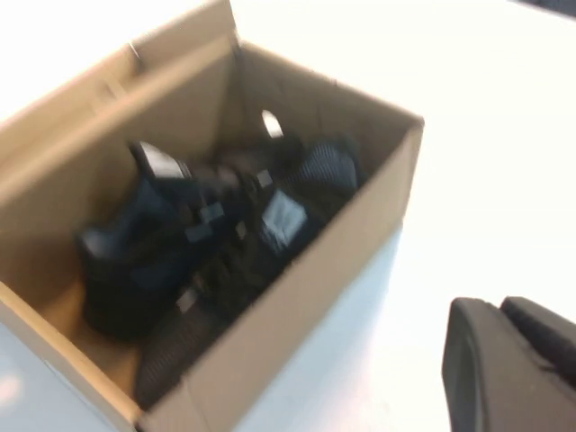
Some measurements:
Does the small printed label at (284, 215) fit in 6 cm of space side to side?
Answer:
Yep.
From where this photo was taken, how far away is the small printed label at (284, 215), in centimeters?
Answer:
Around 39.5 cm.
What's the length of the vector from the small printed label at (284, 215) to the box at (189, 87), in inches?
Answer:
Around 7.2 in.
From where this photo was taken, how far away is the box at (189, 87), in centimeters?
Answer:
Around 50.4 cm.
